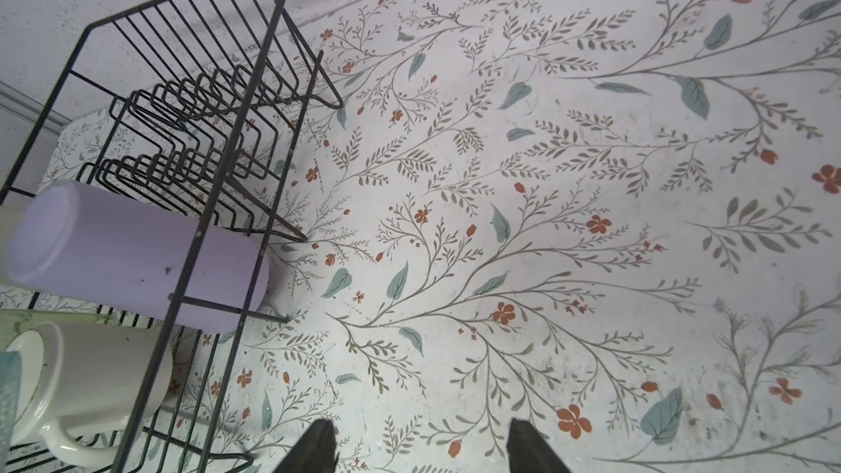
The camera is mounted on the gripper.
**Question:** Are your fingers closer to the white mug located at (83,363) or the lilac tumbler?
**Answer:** lilac tumbler

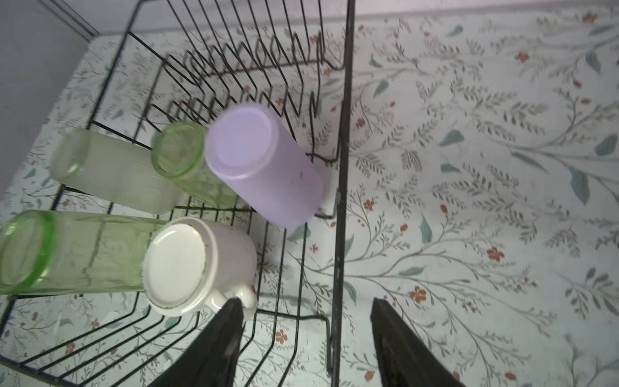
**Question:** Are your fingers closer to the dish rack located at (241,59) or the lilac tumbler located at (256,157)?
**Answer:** lilac tumbler

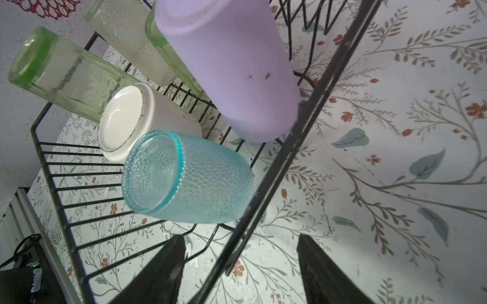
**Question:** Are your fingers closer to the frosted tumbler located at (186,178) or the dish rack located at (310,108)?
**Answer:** frosted tumbler

